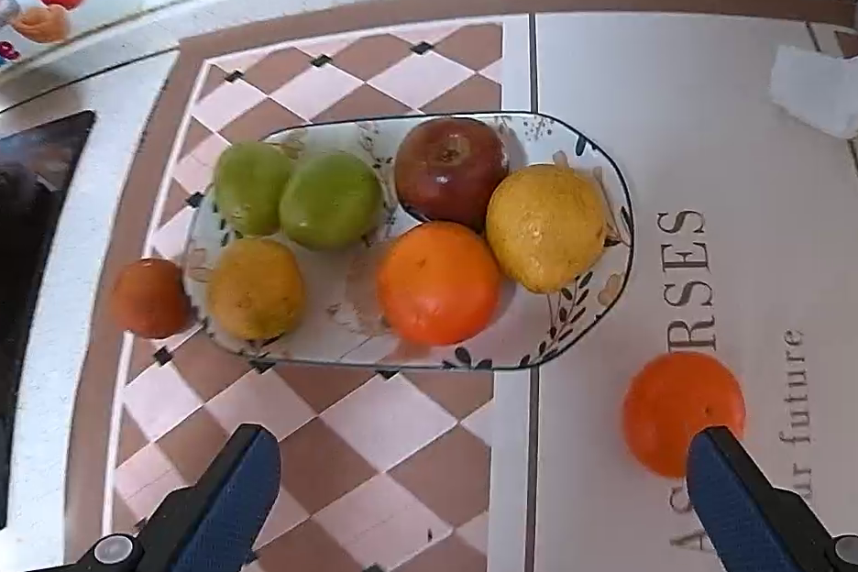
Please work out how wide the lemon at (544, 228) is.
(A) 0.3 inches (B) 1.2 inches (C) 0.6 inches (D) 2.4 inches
D

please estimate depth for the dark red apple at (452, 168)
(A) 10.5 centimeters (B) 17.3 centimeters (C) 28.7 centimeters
C

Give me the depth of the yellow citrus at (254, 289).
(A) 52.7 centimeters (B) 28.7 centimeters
B

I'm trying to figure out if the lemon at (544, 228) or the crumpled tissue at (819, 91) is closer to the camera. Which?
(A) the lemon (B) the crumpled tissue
A

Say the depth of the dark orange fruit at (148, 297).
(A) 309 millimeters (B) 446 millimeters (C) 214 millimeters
A

